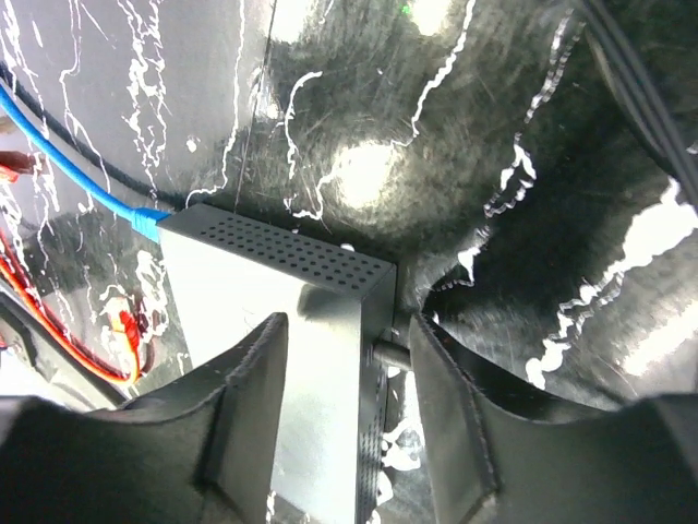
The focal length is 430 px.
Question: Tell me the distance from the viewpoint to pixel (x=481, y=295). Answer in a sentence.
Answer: Pixel (x=481, y=295) appears at a camera distance of 139 millimeters.

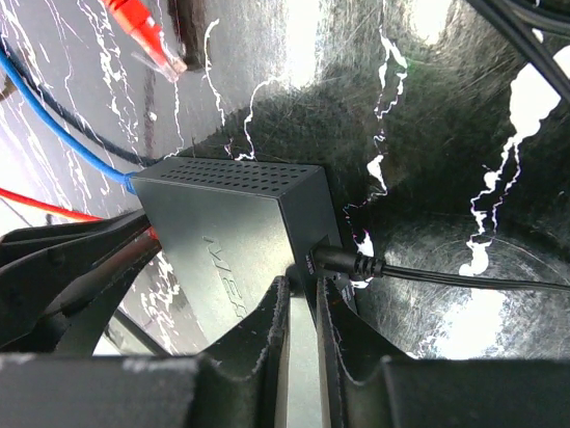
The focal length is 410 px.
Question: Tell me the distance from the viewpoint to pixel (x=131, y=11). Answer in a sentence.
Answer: Pixel (x=131, y=11) appears at a camera distance of 144 millimeters.

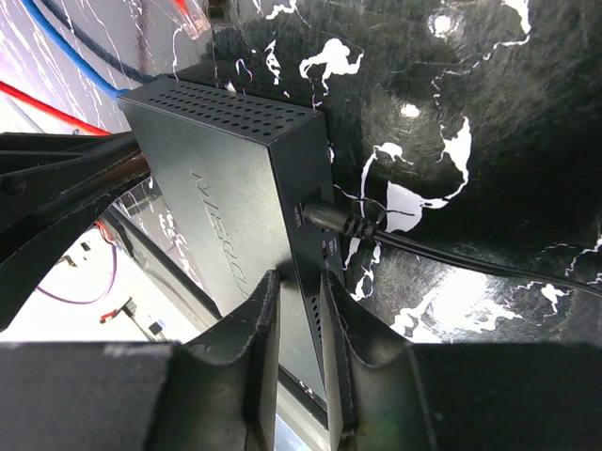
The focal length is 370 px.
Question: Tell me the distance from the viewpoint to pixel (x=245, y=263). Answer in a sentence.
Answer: Pixel (x=245, y=263) appears at a camera distance of 162 millimeters.

